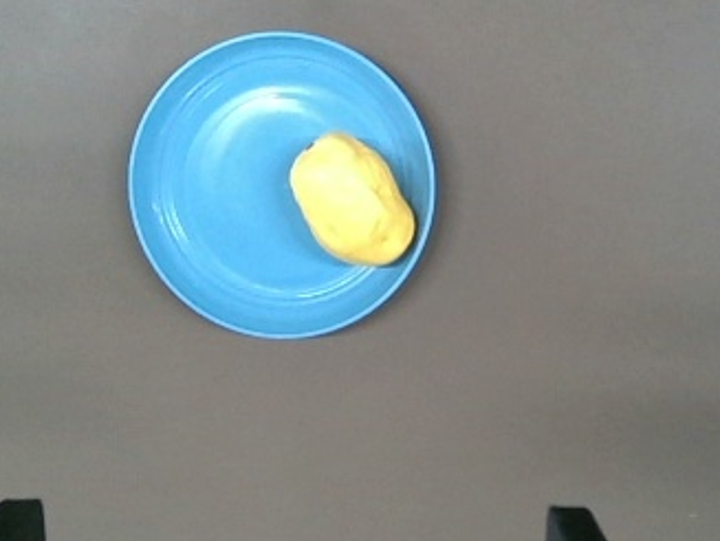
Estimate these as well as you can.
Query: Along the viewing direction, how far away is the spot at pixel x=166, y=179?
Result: about 56.1cm
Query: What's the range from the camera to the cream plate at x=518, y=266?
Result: no cream plate in this image
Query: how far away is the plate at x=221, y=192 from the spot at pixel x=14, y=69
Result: about 16.7cm
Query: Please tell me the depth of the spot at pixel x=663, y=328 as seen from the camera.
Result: about 56.6cm
